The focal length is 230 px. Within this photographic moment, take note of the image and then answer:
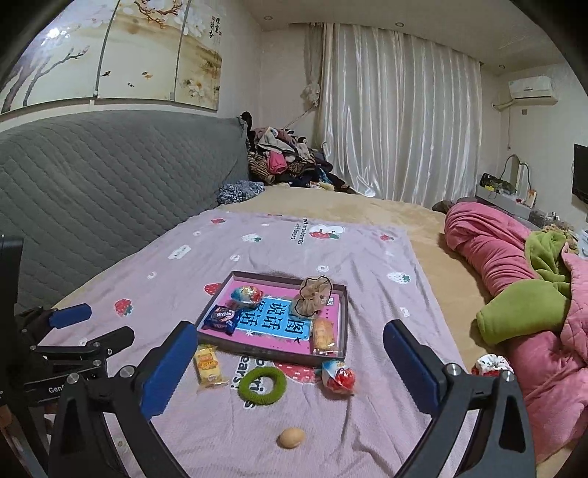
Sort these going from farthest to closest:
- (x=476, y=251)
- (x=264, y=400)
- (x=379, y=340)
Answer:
(x=476, y=251)
(x=379, y=340)
(x=264, y=400)

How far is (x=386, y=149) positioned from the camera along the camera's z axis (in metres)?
2.250

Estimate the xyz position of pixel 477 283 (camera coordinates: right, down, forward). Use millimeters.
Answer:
(668, 96, 609)

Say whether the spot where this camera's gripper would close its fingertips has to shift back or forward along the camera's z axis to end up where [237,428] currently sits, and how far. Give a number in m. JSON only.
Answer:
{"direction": "forward", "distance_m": 0.127}

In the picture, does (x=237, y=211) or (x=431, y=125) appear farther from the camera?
(x=431, y=125)

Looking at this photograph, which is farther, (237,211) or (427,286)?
(237,211)

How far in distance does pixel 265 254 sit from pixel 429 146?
264.0cm

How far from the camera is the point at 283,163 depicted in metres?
1.804

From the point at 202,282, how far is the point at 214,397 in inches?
13.65

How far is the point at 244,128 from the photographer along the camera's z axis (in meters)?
1.726

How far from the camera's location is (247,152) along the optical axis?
1799mm

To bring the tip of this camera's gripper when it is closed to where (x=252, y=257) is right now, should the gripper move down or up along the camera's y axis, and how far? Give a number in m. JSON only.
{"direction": "up", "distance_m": 0.034}

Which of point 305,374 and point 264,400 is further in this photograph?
point 305,374

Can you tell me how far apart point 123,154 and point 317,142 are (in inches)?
90.24

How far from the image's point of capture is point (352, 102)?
2088 mm

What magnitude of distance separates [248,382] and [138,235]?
77.5 cm

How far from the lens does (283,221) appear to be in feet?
3.301

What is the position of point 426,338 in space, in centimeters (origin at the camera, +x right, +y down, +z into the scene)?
(30.3, 18.4, 41.9)

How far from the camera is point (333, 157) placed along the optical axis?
7.955 ft

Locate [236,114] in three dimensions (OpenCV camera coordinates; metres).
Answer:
(-0.557, -1.423, 1.890)

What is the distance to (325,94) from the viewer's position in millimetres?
2114

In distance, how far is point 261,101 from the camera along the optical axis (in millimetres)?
2363

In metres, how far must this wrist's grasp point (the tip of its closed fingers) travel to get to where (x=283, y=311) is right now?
0.396

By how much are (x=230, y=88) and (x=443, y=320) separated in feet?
7.644

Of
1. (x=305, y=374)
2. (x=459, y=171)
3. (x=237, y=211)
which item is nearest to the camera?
(x=305, y=374)

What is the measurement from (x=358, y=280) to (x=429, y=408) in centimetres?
57.8

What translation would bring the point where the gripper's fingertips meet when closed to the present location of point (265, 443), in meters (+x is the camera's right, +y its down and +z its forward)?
(-0.038, 0.228, 0.108)
